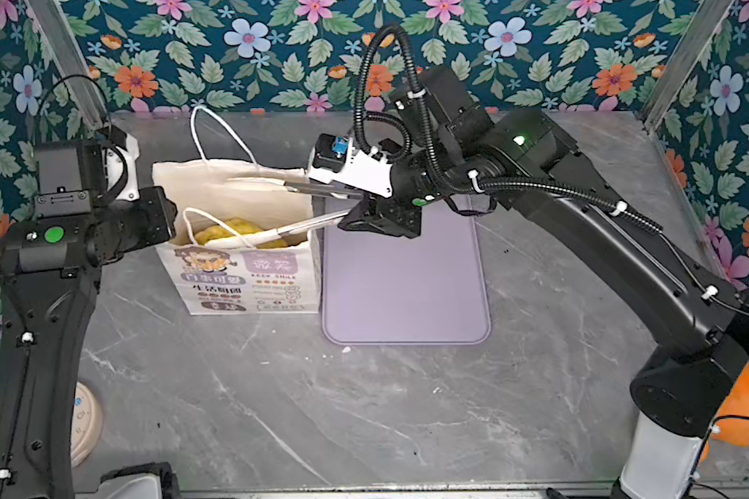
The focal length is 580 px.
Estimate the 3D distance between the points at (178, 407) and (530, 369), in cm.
53.5
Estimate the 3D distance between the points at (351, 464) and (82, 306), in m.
0.50
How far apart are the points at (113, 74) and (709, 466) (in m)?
1.22
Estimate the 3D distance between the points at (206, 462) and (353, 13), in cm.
78.0
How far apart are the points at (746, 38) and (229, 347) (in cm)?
100.7
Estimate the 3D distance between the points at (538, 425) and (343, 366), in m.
0.29
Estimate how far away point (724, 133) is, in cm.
104.8
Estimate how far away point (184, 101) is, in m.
1.25
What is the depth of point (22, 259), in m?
0.49
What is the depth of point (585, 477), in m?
0.80
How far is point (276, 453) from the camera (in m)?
0.82
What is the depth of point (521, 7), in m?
1.07
